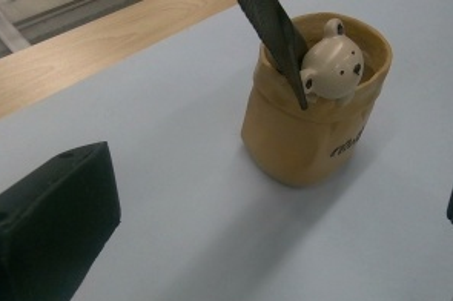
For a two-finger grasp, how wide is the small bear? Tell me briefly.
2.6 cm, roughly.
